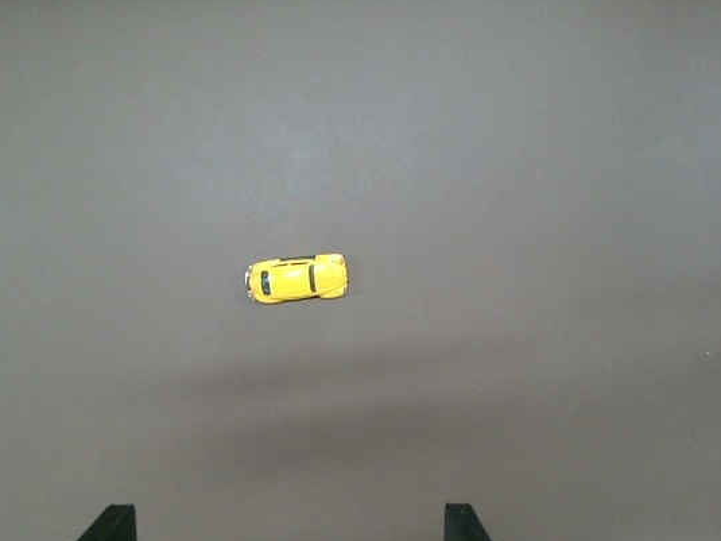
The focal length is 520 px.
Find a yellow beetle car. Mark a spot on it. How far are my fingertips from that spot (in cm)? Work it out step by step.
Where the fingertips would meet: at (292, 512), depth ≈ 16.4 cm
Yellow beetle car: at (313, 275), depth ≈ 55.7 cm
Ahead = object depth - fingertip depth = 55.7 - 16.4 = 39.3 cm
Right of the fingertips ≈ -0.2 cm
Down from the fingertips ≈ -10.4 cm
Straight-line distance = sqrt(ahead^2 + right^2 + down^2) = sqrt(39.3^2 + (-0.2)^2 + (-10.4)^2) = 40.7 cm
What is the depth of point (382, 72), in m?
0.55
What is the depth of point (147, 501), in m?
0.61
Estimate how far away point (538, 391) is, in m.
0.60
